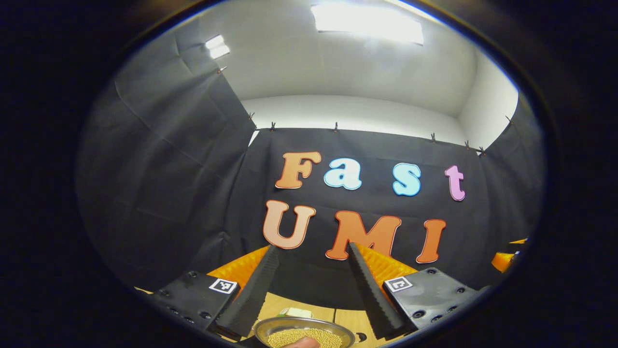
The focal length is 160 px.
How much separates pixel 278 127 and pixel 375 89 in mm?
1717

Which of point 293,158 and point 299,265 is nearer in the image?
point 299,265

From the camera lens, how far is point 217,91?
697mm

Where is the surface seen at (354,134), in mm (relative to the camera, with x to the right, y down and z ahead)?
(325, -328, 1016)

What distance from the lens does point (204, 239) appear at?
0.590 metres

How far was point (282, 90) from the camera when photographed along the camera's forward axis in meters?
2.285

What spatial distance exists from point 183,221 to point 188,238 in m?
0.098

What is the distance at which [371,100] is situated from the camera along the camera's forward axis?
195.7 centimetres

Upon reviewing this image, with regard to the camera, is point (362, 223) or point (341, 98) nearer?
point (362, 223)

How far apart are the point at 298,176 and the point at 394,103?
212.4 cm

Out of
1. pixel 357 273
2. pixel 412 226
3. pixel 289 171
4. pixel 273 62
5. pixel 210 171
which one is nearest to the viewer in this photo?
pixel 357 273

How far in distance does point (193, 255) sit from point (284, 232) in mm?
527

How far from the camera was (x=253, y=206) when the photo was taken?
84.5cm

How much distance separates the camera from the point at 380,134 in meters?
0.964

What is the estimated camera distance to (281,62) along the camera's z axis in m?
1.653

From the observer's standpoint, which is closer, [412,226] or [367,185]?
[412,226]

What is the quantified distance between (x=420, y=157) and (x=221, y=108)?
131.4 centimetres

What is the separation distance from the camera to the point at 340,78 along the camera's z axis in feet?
5.930

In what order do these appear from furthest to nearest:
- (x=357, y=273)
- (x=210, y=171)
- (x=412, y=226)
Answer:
(x=210, y=171), (x=412, y=226), (x=357, y=273)

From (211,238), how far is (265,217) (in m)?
0.351

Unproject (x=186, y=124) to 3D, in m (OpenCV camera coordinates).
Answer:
(-0.591, -0.278, 0.516)

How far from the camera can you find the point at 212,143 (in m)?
0.732

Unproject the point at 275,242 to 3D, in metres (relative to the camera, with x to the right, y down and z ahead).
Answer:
(-0.177, 0.406, 0.724)
